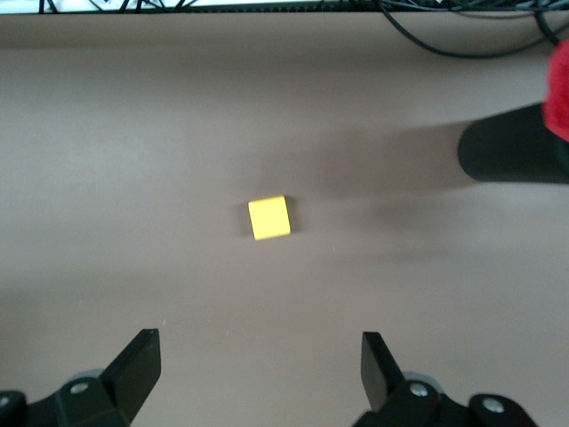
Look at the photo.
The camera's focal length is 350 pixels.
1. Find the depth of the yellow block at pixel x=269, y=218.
18 in
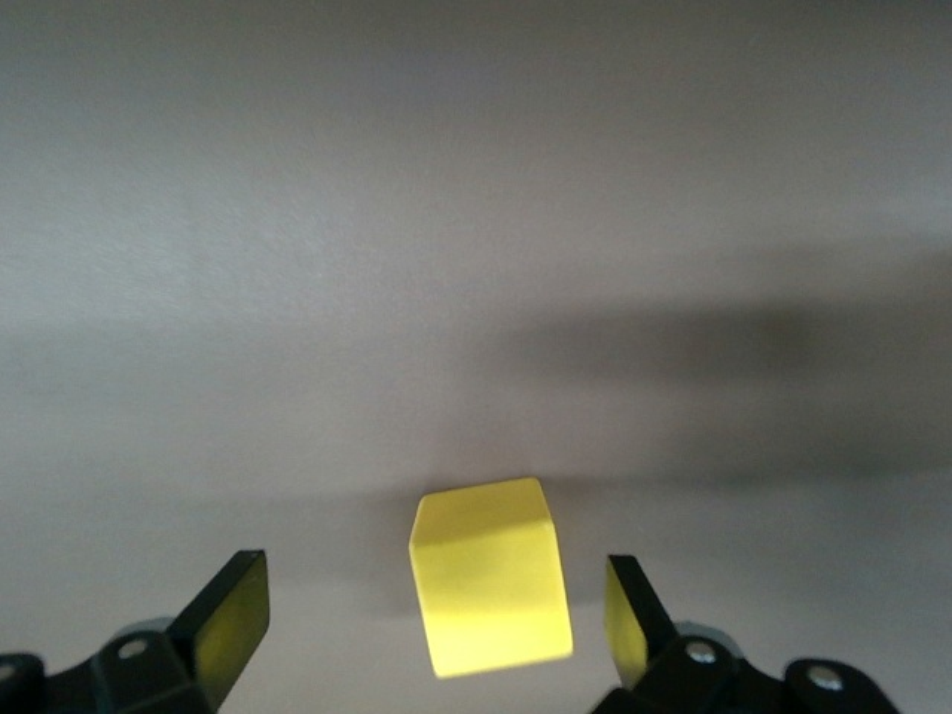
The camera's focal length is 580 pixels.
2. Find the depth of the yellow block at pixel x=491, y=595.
8 in
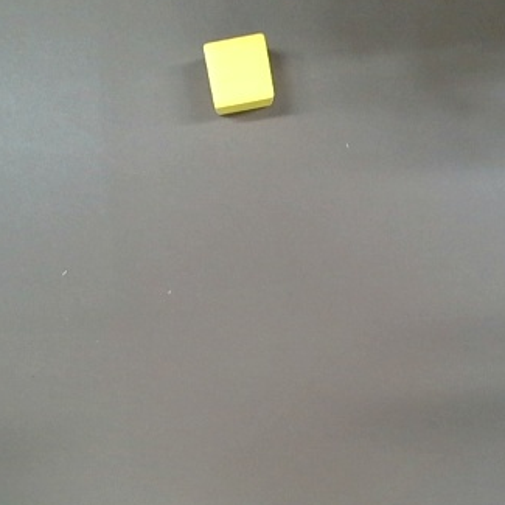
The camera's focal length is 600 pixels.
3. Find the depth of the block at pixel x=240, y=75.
19 in
